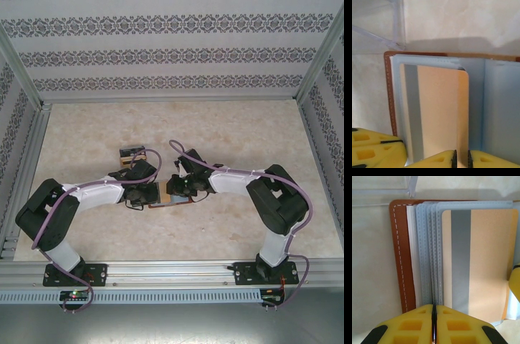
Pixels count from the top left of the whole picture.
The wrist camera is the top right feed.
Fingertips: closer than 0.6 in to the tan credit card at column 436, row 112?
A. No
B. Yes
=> A
